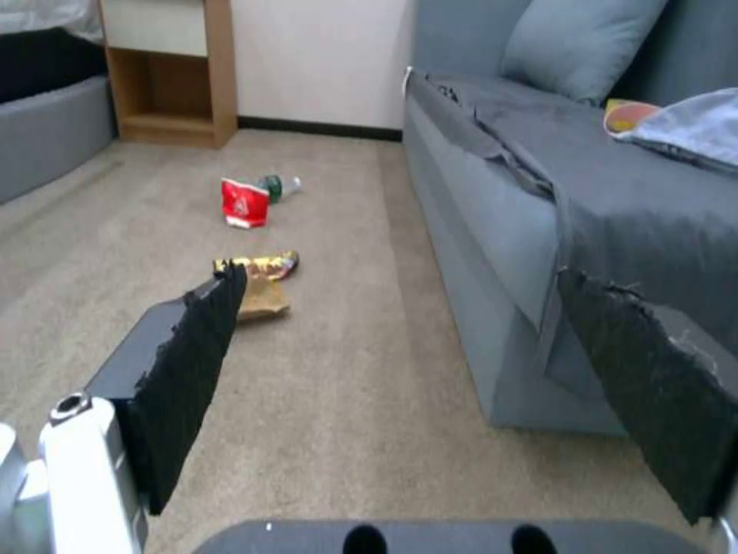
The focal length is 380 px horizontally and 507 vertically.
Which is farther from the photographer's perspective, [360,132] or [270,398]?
[360,132]

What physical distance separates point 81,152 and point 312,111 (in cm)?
95.0

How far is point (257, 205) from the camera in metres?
1.06

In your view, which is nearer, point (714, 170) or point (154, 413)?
point (154, 413)

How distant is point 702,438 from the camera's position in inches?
2.87

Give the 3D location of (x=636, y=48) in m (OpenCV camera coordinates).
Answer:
(0.744, -0.478, 1.035)

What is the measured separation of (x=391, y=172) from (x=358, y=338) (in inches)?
35.07

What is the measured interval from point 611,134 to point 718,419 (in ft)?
2.92

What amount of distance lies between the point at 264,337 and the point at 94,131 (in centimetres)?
113.0

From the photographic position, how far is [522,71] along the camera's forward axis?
1.38m

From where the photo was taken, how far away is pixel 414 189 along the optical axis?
138.4 centimetres

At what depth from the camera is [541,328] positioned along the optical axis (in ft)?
1.61

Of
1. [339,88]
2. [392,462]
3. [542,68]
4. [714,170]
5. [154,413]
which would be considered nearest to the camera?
[154,413]

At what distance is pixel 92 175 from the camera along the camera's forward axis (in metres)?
1.25

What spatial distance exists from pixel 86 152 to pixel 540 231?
1510mm

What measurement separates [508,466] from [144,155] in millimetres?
1502

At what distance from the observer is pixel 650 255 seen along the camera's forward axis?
442mm

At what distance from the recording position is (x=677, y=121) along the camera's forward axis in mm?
688

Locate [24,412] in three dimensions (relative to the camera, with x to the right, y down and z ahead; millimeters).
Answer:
(-525, 155, 567)

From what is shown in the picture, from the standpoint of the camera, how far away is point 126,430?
6.4 cm

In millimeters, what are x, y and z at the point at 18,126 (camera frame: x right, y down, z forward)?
(-992, -320, 1055)

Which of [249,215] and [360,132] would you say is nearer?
[249,215]

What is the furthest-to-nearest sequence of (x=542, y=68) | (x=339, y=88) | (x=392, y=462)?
(x=339, y=88)
(x=542, y=68)
(x=392, y=462)
